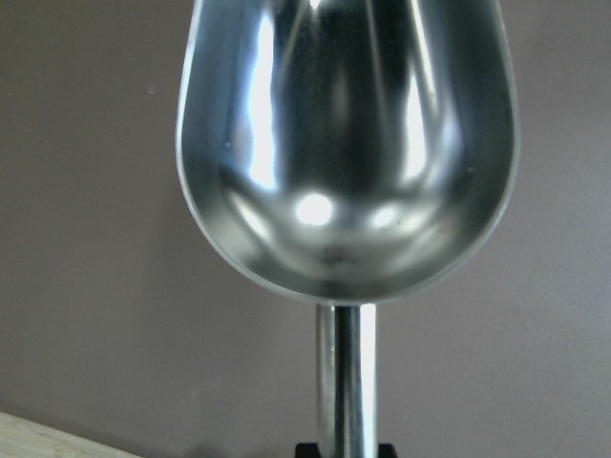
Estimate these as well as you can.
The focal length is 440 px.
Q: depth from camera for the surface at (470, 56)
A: 16.3 cm.
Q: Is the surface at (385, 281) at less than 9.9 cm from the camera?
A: No.
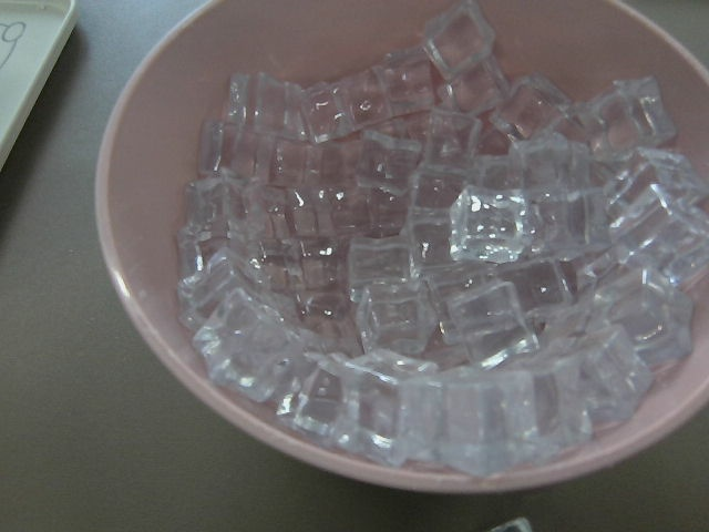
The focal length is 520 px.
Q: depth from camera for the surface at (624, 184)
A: 19.0 cm.
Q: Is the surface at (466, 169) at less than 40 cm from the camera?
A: Yes.
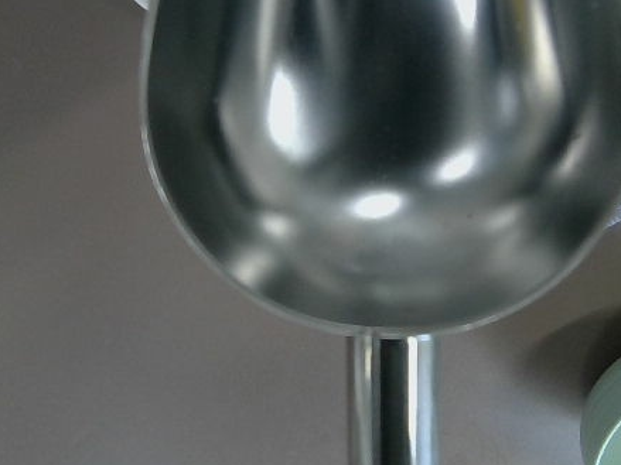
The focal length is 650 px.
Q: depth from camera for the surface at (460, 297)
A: 12.7 cm.
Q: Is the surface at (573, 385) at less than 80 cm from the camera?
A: Yes.
